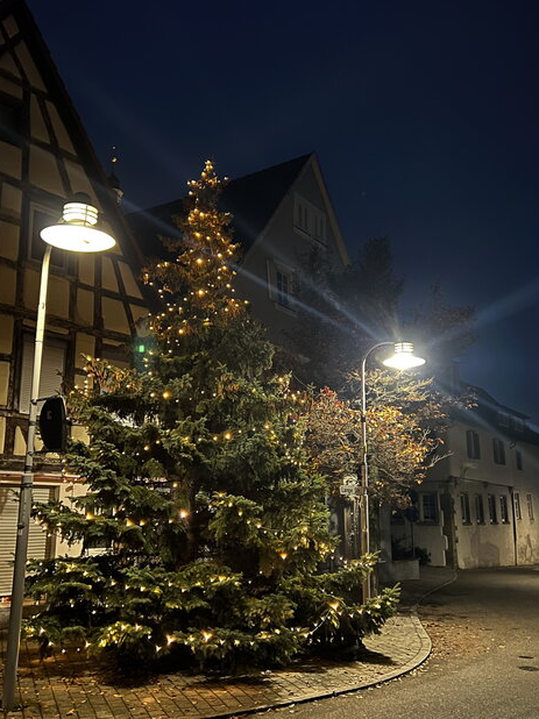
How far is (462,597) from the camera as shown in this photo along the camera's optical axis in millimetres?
22496

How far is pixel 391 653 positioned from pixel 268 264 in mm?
15151

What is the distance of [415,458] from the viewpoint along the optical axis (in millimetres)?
18932

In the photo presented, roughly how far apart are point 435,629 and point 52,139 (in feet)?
47.3

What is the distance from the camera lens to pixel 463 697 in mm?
9409

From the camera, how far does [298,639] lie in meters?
10.3

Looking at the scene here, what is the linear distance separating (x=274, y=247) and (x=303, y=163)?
4.34 metres

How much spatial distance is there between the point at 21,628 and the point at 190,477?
3.08 metres

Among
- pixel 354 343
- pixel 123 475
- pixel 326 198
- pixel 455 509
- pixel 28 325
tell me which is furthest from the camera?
pixel 455 509

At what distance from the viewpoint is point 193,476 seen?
11.1m

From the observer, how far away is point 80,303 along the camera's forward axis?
17.4 metres

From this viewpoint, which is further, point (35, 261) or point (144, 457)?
point (35, 261)

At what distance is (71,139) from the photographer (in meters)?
18.0

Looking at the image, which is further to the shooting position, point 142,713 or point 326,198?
point 326,198

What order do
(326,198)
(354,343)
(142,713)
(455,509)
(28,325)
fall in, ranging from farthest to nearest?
(455,509) → (326,198) → (354,343) → (28,325) → (142,713)

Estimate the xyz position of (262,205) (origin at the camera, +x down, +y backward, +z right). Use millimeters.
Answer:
(-5621, -26248, -251)

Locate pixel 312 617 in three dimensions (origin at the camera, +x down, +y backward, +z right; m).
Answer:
(3.95, -11.08, 0.66)

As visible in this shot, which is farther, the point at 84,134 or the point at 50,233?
the point at 84,134

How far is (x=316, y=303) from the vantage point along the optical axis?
23.1 metres

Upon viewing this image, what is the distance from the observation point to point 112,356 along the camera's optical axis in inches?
704

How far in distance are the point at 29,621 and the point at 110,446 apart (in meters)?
2.54

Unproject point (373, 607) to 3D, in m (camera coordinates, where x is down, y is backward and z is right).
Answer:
(3.98, -11.55, 1.66)

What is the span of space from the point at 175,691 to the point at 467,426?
31117mm
